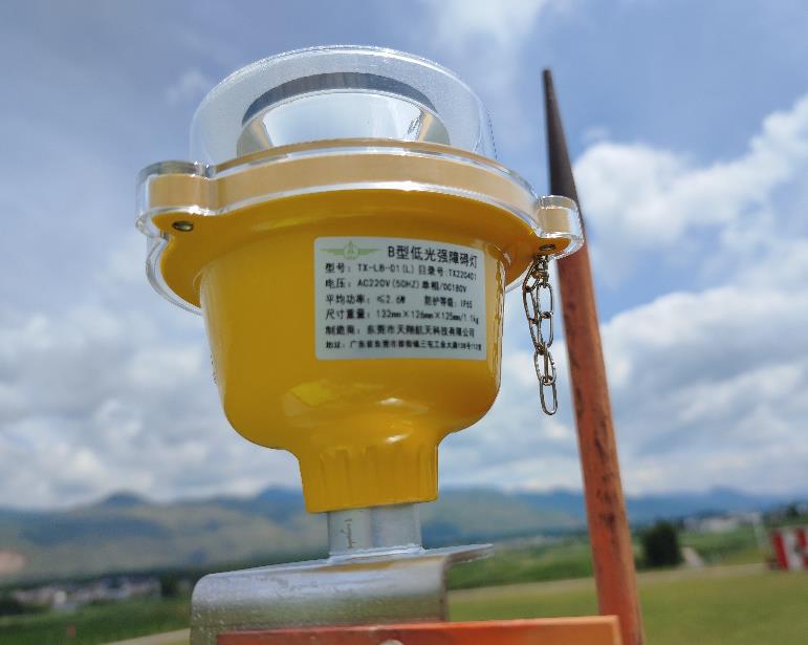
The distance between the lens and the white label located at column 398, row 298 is 22.9 cm.
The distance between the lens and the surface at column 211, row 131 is 28.8 cm.
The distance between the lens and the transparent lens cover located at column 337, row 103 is 25.1 cm.
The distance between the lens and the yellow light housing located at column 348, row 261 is 22.8 cm.
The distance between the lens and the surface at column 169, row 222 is 22.5 cm.
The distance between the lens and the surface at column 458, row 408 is 24.1 cm.
